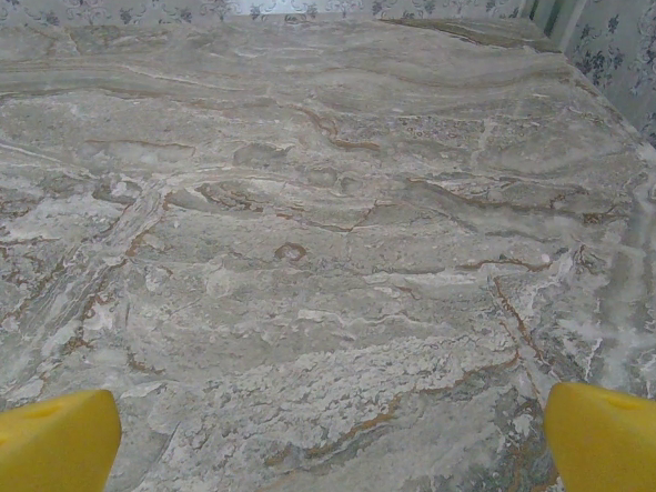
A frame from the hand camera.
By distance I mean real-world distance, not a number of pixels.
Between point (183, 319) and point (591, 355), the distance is 170 mm.
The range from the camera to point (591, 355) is 177 mm.
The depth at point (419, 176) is 248 mm.
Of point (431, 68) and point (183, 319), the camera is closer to point (183, 319).
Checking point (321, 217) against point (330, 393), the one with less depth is point (330, 393).
